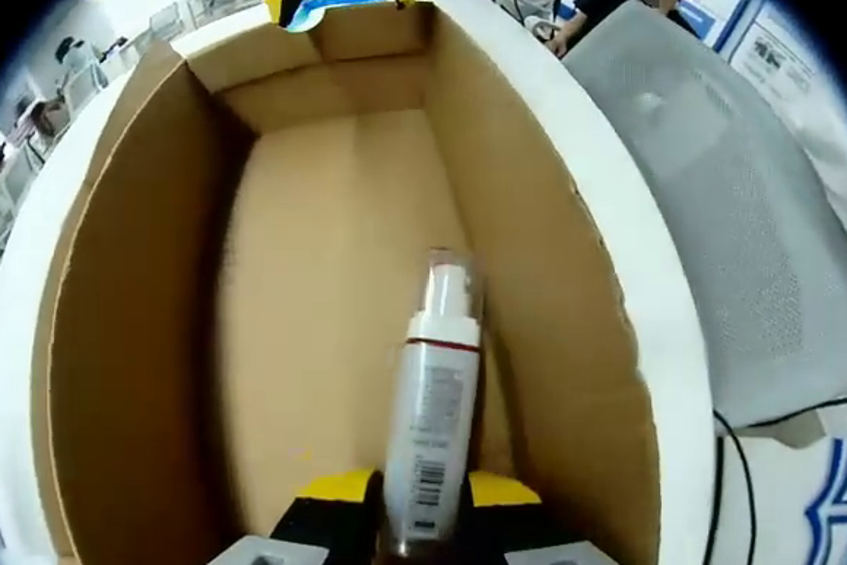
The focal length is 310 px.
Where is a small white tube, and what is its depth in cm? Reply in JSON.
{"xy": [438, 370], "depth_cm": 10.4}
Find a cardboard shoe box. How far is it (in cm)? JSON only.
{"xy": [279, 175], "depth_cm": 15.7}
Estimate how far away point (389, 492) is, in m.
0.093
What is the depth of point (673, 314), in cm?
15.3
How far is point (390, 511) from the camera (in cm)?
9.0
